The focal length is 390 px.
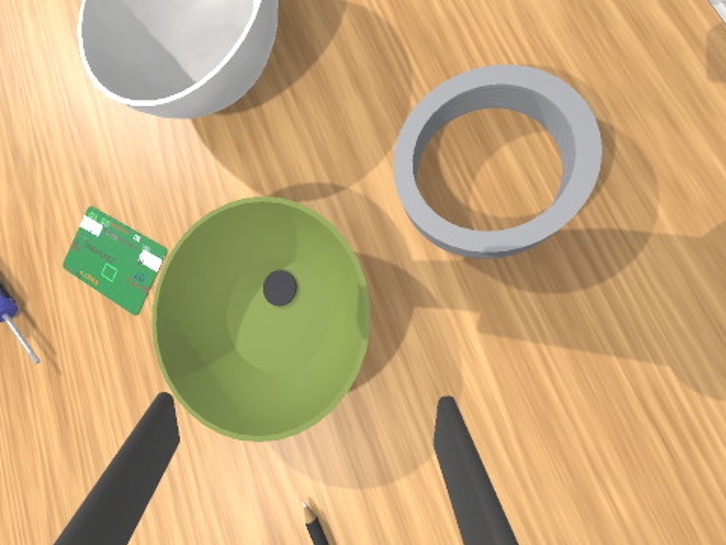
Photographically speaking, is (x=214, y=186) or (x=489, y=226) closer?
(x=489, y=226)

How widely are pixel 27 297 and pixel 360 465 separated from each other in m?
0.293

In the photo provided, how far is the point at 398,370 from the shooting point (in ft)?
0.727

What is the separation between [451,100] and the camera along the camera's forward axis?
0.685ft

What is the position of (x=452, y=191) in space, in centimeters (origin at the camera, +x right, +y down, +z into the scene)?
(5.1, -4.6, 22.5)

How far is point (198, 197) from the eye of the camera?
10.39 inches

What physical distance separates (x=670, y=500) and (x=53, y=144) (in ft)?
1.525

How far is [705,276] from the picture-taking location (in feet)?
0.642

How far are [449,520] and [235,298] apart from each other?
175mm

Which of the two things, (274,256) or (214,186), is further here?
(214,186)

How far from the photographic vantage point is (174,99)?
0.205 metres

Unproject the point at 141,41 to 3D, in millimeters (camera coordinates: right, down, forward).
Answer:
(-157, -164, 261)

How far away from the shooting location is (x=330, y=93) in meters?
0.249

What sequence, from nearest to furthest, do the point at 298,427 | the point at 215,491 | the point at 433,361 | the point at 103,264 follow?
the point at 298,427 → the point at 433,361 → the point at 215,491 → the point at 103,264

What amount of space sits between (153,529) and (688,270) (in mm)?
343

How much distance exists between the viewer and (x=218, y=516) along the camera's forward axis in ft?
0.774

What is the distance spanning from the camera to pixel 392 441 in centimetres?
21.8

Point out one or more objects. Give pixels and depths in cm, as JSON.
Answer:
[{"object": "card", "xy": [114, 259], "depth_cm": 27.4}, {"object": "bowl", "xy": [253, 339], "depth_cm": 23.9}, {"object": "coin", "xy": [280, 288], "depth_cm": 23.6}]
